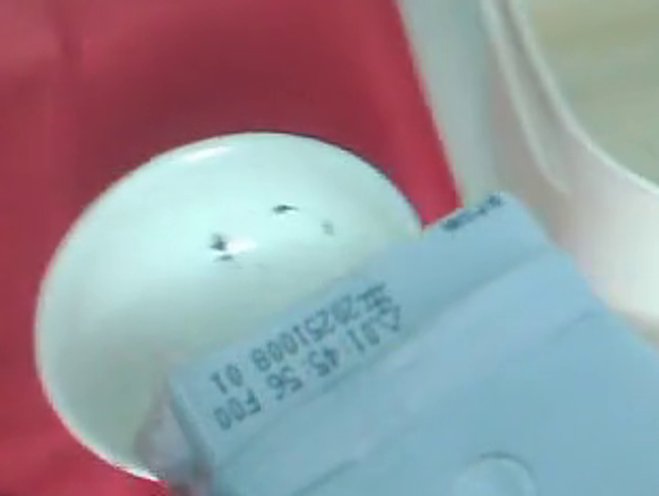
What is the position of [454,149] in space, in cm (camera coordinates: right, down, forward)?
(5.1, -4.1, 43.0)

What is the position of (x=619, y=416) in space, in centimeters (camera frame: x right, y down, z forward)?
(2.8, 1.6, 9.8)

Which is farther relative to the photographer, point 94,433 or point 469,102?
point 469,102

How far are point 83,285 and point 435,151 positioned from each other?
0.477 feet

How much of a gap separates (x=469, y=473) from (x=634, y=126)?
0.350 m

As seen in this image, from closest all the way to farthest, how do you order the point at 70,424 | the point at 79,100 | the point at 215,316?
the point at 70,424 → the point at 215,316 → the point at 79,100

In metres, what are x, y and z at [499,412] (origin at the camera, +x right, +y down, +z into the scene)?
(0.016, 0.016, 0.100)

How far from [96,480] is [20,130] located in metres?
0.158

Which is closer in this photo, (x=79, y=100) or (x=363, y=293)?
(x=363, y=293)

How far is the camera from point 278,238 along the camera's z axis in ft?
1.342

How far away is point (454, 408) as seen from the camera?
0.328 feet

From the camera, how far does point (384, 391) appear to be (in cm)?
10.1

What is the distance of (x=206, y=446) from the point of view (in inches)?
4.01

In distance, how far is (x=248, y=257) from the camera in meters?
0.409

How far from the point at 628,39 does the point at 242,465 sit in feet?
1.217

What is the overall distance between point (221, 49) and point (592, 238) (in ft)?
0.764

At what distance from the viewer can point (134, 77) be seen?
0.461 m

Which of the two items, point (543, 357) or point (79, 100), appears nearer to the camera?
point (543, 357)

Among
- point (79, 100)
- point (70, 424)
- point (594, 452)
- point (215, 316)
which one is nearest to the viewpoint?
point (594, 452)

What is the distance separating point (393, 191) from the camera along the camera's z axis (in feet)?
1.190

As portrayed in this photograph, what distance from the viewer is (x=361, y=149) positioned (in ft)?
1.406

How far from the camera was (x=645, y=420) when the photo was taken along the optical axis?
0.098 metres
